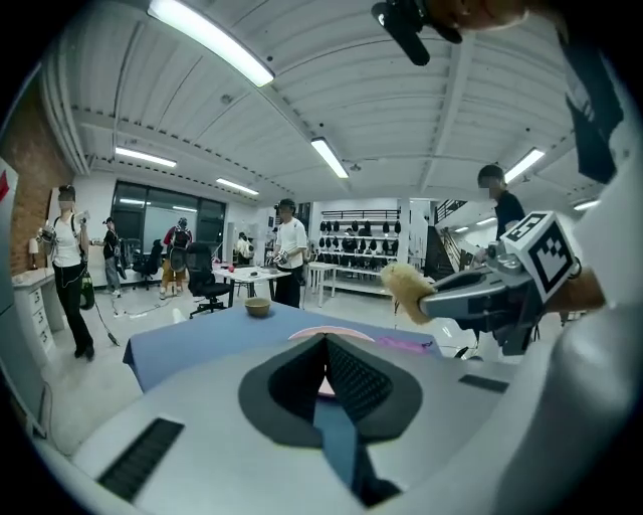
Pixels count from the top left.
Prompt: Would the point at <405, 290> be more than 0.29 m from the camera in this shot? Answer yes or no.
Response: No

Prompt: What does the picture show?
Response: A fisheye view of a bright workshop-like room with several people standing around, a blue-covered table in front, and a hand-held gripper holding a fuzzy tan object on the right.

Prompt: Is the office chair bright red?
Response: No, the office chair is black.

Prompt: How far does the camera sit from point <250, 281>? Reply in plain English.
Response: The z-distance from the camera to point <250, 281> is 1.31 m.

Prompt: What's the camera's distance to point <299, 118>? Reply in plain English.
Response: Point <299, 118> lies at roughly 1.61 m from the camera.

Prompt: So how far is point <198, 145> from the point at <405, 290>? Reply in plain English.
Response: The vector from point <198, 145> to the point at <405, 290> has a length of 3.54 m.

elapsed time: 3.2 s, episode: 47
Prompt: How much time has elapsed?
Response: 3.2 s

